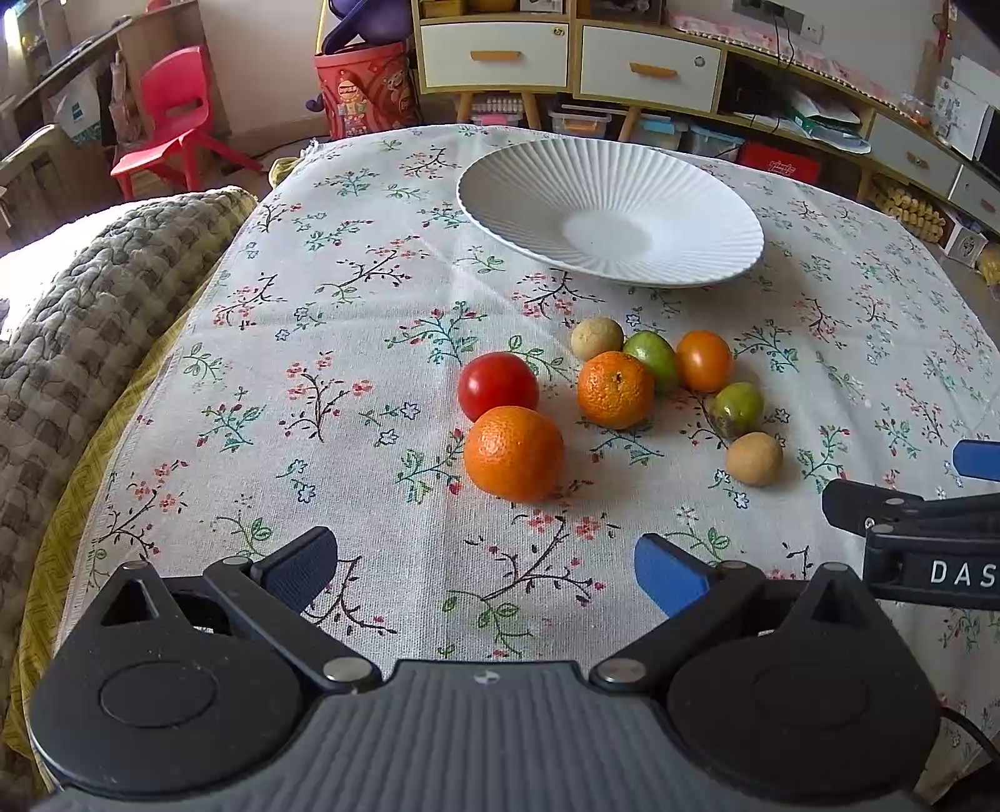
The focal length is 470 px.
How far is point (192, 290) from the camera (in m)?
0.327
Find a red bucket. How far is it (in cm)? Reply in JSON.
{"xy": [362, 80], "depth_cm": 93.0}
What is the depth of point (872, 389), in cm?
23.2
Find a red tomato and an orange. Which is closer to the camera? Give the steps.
Red tomato: at (494, 379), depth: about 20.2 cm
Orange: at (515, 449), depth: about 17.1 cm
Depths: 17.1 < 20.2
Closer: orange
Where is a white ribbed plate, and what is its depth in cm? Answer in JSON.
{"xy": [623, 212], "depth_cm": 32.1}
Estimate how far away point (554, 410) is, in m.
0.225
